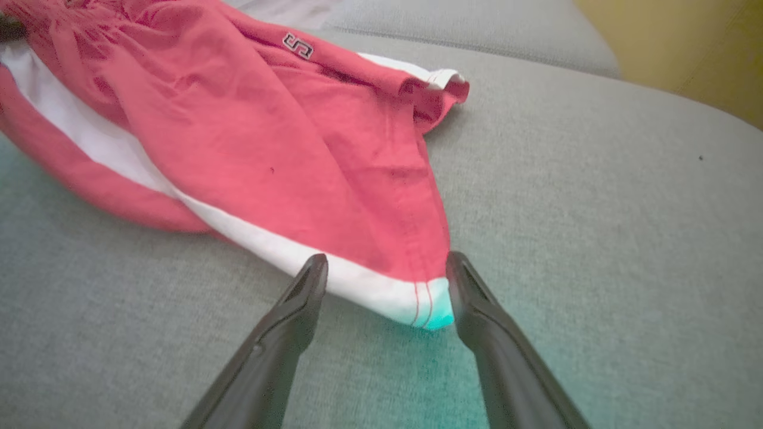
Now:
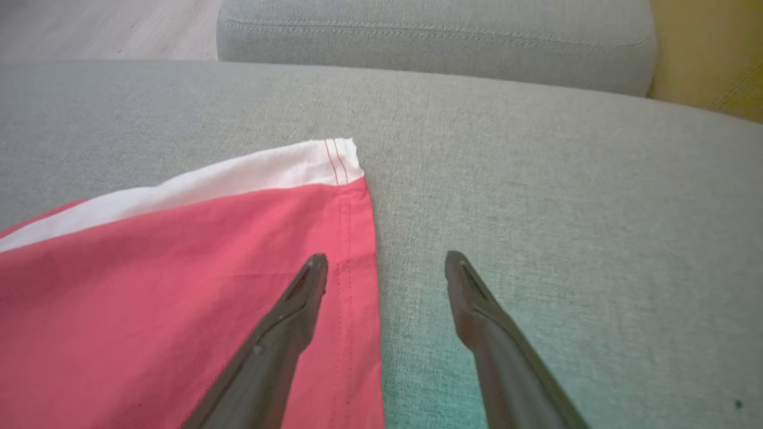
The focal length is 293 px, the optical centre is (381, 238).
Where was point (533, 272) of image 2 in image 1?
[557, 98]
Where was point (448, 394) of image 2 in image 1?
[524, 123]
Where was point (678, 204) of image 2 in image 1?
[627, 95]
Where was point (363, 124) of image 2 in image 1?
[445, 49]
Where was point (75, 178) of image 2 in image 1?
hidden
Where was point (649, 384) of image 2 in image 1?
[626, 136]
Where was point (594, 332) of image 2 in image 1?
[593, 118]
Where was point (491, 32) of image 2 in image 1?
[503, 49]
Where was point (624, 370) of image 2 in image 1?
[612, 130]
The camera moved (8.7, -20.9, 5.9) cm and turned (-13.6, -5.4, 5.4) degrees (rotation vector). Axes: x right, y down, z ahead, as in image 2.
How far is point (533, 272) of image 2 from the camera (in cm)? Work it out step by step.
Same point in image 1: (557, 98)
Lens distortion: small
With the camera's turn undone = (557, 98) rotated by (13.6, 5.4, -5.4) degrees = (612, -39)
Parallax in y = -39 - 272 = -311 px
Pixels from centre = -39 - 238 = -277 px
Depth = (focal length · move down - pixels from centre · move ahead) / parallax = (293 · (-20.9) - (-277) · 5.9) / (-311) = (-6123.7 - (-1634.3)) / (-311) = -4489.4 / (-311) = 14.4 cm
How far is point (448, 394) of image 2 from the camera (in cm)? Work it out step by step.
Same point in image 1: (524, 123)
Lens distortion: small
With the camera's turn undone = (524, 123) rotated by (13.6, 5.4, -5.4) degrees = (567, 4)
Parallax in y = 4 - 394 = -390 px
Pixels from centre = 4 - 238 = -234 px
Depth = (focal length · move down - pixels from centre · move ahead) / parallax = (293 · (-20.9) - (-234) · 5.9) / (-390) = (-6123.7 - (-1380.6)) / (-390) = -4743.1 / (-390) = 12.2 cm
